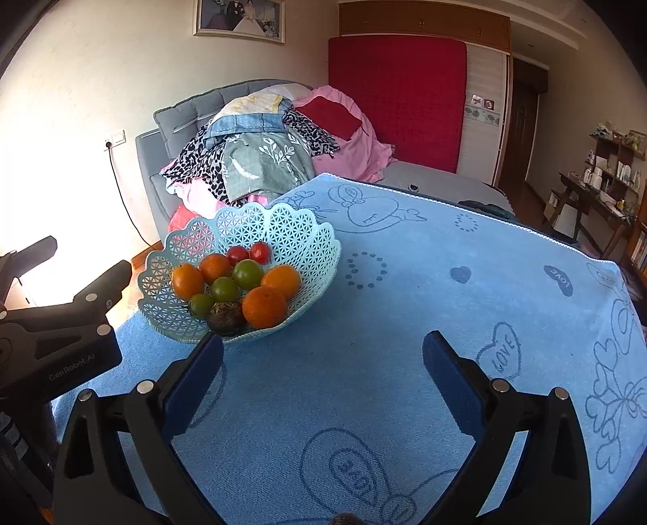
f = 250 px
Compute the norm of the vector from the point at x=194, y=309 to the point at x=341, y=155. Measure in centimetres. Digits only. 125.5
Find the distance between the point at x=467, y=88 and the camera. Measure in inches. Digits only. 81.8
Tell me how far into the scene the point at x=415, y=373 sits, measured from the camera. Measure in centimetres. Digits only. 19.2
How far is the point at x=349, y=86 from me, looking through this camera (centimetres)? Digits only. 260.0
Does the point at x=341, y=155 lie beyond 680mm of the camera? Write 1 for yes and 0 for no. 1
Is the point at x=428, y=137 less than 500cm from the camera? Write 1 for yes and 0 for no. 1
